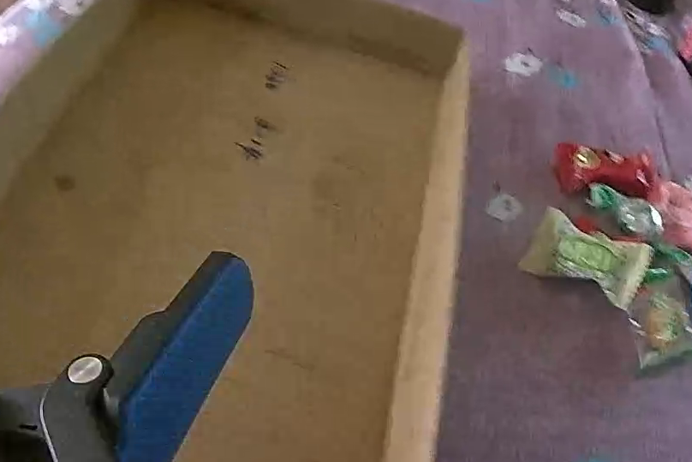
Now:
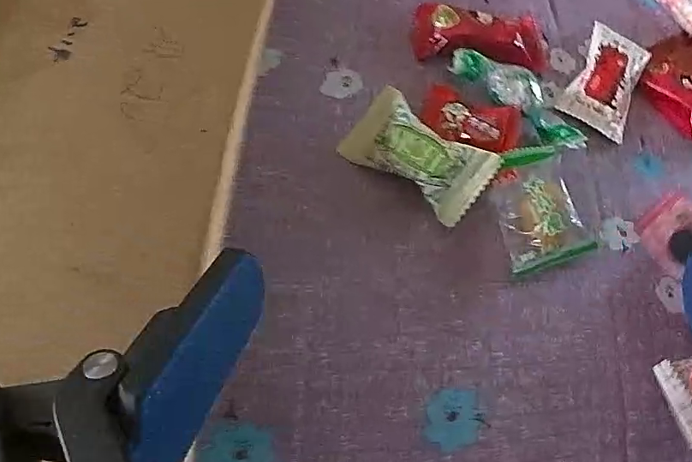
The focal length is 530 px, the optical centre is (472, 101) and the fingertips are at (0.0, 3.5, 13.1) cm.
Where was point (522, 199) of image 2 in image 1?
[649, 310]
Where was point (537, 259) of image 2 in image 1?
[658, 358]
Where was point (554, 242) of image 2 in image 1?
[672, 345]
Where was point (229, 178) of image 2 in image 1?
[448, 290]
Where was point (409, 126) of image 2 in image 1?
[580, 238]
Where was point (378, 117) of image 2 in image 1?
[549, 234]
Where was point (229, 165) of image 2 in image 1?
[440, 277]
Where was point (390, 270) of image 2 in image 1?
[548, 362]
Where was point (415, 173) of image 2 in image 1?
[593, 273]
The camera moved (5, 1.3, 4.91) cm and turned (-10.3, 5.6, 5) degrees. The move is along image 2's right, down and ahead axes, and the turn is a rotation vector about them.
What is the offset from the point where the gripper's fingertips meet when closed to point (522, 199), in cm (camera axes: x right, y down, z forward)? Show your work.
In image 1: (649, 310)
Lens distortion: too large to triangulate
Depth by eye ≈ 20.8 cm
Right of the camera = (x − centre x) × depth / focal length = (522 − 472) × 20.8 / 530 = 2.0 cm
Down from the camera = (y − centre y) × depth / focal length = (199 − 101) × 20.8 / 530 = 3.8 cm
From the fingertips = (right, down, depth) − fingertips = (2.0, 3.8, 20.8) − (0.0, 3.5, 13.1) = (2.0, 0.3, 7.7) cm
Between the fingers? no
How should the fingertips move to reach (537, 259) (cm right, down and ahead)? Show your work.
In image 1: (658, 358)
Lens distortion: too large to triangulate
Depth by eye ≈ 19.8 cm
Right of the camera ≈ 2.5 cm
Down from the camera ≈ 6.1 cm
From the fingertips = (right, down, depth) − fingertips = (2.5, 6.1, 19.8) − (0.0, 3.5, 13.1) = (2.5, 2.6, 6.7) cm
Between the fingers? no
